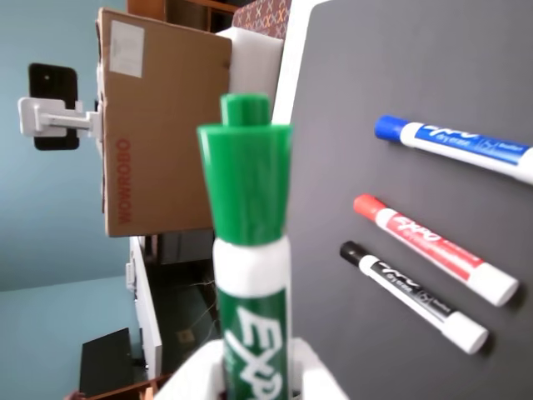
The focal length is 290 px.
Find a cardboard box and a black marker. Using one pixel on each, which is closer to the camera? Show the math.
Cardboard box: at (163, 79), depth ~ 55.1 cm
Black marker: at (467, 333), depth ~ 17.8 cm
Comparison: 17.8 < 55.1
Answer: black marker
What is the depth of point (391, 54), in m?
0.24
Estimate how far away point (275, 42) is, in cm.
62.2
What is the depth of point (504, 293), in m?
0.16
